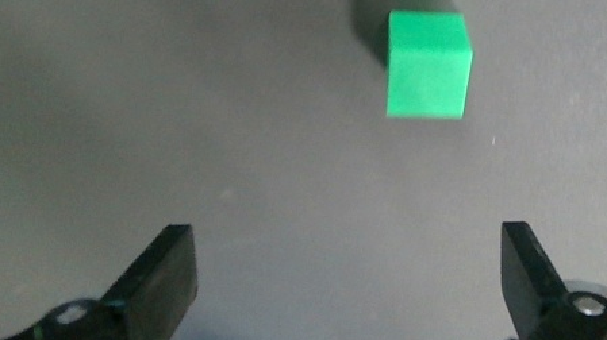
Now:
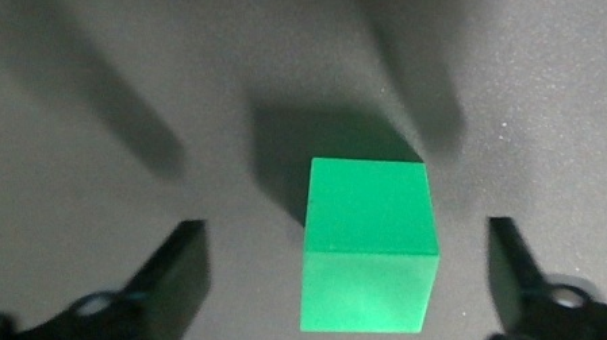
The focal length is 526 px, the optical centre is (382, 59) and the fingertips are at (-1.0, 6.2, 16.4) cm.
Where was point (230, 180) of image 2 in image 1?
[335, 33]
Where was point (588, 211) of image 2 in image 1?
[575, 52]
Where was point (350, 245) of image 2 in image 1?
[418, 49]
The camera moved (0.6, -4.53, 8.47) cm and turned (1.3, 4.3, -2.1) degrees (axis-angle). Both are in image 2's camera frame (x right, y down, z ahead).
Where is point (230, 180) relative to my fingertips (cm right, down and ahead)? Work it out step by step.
In image 1: (335, 33)
Lens distortion: small
Corrected for the turn = (335, 33) rotated by (-1.3, -4.3, 2.1) degrees = (296, 42)
Shift in y = 42 - 180 = -138 px
Pixels from centre = 42 - 59 = -17 px
Depth = (focal length · move down - pixels from centre · move ahead) / shift = (526 · (-4.53) - (-17) · 8.47) / (-138) = (-2382.78 - (-143.99)) / (-138) = -2238.79 / (-138) = 16.2 cm
Right of the camera = (x - centre x) · depth / focal length = (230 - 382) · 16.2 / 526 = -4.7 cm
Down from the camera = (y - centre y) · depth / focal length = (180 - 59) · 16.2 / 526 = 3.7 cm
From the fingertips = (right, down, depth) - fingertips = (-4.7, 3.7, 16.2) - (-1.0, 6.2, 16.4) = (-3.7, -2.5, -0.2) cm
Between the fingers? no
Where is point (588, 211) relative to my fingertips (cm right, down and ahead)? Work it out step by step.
In image 1: (575, 52)
Lens distortion: small
Corrected for the turn = (575, 52) rotated by (-1.3, -4.3, 2.1) degrees = (531, 70)
Shift in y = 70 - 211 = -141 px
Pixels from centre = 70 - 59 = 11 px
Depth = (focal length · move down - pixels from centre · move ahead) / shift = (526 · (-4.53) - 11 · 8.47) / (-141) = (-2382.78 - 93.17) / (-141) = -2475.95 / (-141) = 17.6 cm
Right of the camera = (x - centre x) · depth / focal length = (588 - 382) · 17.6 / 526 = 6.9 cm
Down from the camera = (y - centre y) · depth / focal length = (211 - 59) · 17.6 / 526 = 5.1 cm
From the fingertips = (right, down, depth) - fingertips = (6.9, 5.1, 17.6) - (-1.0, 6.2, 16.4) = (7.9, -1.1, 1.2) cm
Between the fingers? no
